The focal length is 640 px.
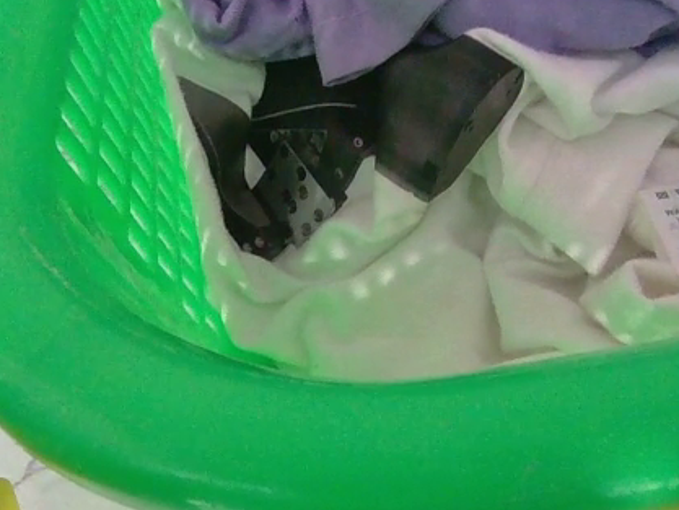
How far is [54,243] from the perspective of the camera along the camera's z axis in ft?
0.250

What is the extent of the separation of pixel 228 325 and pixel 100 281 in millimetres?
86

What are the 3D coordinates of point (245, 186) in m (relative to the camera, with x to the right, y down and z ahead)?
(-0.027, -0.020, 0.185)

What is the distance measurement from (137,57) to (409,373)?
0.095 m

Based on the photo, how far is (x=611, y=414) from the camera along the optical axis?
0.062m

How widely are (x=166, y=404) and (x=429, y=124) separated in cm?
10.3

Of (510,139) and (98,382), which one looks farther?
(510,139)

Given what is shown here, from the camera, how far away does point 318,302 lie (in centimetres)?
15.5

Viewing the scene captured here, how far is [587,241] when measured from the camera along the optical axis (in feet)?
0.463

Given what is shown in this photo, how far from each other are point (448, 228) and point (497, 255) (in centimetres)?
1.3

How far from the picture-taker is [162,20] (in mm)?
164

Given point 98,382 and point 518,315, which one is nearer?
point 98,382

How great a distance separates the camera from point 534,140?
0.147 m

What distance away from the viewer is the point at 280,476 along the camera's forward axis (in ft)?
0.195

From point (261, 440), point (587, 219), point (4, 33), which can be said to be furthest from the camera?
point (587, 219)

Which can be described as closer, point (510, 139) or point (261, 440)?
point (261, 440)

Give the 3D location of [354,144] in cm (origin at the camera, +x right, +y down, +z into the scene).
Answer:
(0.4, -3.0, 17.4)

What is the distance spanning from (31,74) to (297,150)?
0.092 meters

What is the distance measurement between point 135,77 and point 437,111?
0.068 m

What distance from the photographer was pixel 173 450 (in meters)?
0.061

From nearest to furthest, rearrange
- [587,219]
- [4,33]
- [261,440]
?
1. [261,440]
2. [4,33]
3. [587,219]

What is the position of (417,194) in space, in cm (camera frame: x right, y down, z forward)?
(1.8, -1.4, 15.1)

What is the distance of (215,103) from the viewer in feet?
0.567
